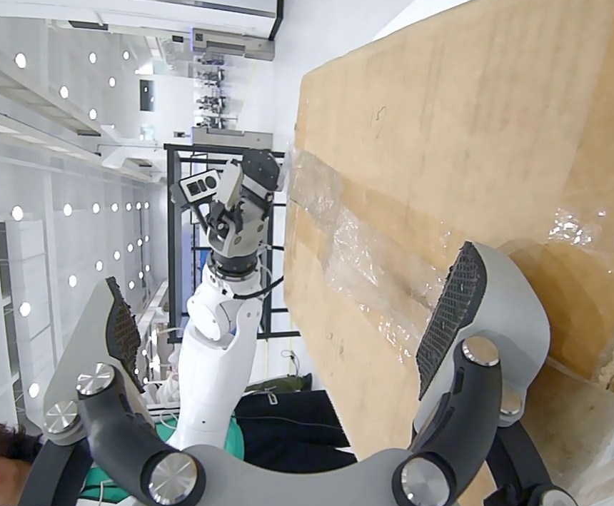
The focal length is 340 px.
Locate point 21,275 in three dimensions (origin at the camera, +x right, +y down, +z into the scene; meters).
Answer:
(-3.854, 0.316, 4.578)

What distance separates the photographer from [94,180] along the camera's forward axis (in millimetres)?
6091

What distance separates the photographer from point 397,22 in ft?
1.439

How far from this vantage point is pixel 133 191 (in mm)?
6409

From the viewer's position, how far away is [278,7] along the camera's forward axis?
398.9 centimetres

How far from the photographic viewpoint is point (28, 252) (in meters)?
4.685

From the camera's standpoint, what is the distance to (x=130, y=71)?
5529mm

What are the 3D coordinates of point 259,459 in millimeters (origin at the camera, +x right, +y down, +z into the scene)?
(-128, 532, 878)

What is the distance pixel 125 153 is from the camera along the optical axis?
229.09 inches

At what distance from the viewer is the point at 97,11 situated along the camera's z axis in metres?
3.556

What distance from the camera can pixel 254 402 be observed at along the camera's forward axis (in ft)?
3.256
